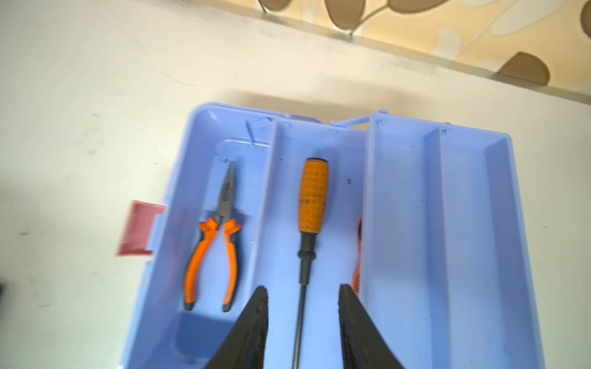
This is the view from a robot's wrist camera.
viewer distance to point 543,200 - 12.1 in
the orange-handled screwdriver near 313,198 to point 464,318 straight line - 5.6 in
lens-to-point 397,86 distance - 13.3 in
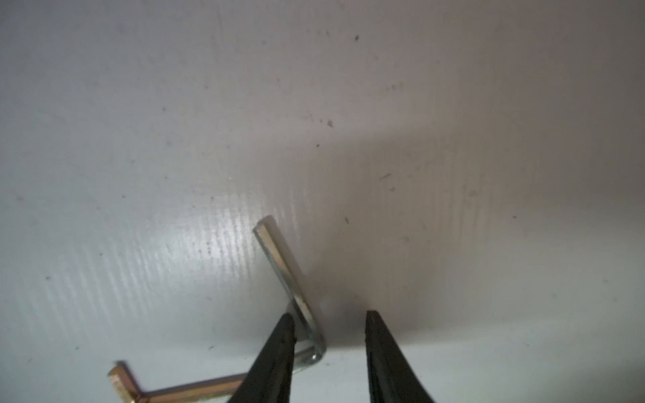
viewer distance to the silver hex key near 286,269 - 3.5 in
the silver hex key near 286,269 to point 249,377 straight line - 1.4 in
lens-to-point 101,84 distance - 2.7 in
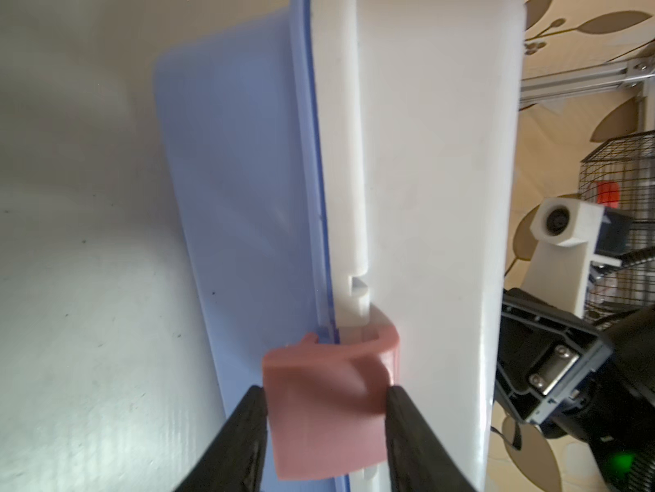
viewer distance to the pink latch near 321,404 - 3.5 in
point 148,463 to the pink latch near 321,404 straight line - 4.7 in
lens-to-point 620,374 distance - 8.4 in
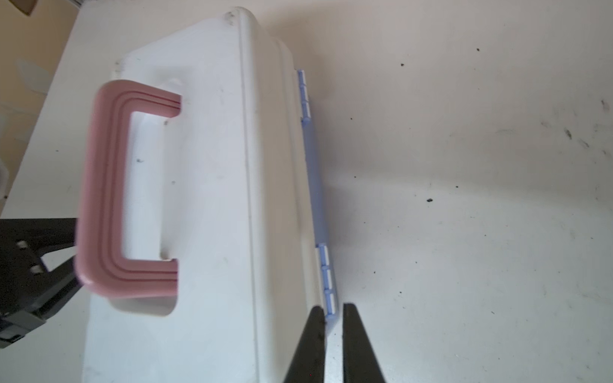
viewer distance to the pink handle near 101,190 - 6.0 in
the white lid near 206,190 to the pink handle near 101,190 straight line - 2.1 in
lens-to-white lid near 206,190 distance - 6.7 in
